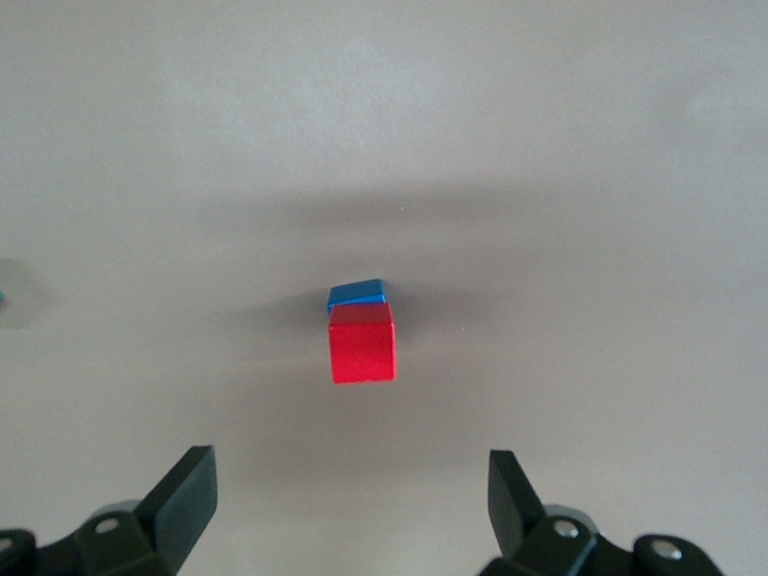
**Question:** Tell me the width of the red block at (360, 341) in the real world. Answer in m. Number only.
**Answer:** 0.048

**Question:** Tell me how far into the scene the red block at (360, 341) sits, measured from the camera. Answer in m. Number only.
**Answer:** 0.351

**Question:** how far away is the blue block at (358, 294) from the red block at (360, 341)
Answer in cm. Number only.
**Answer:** 6.4

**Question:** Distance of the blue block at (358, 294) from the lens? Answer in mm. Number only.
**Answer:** 404

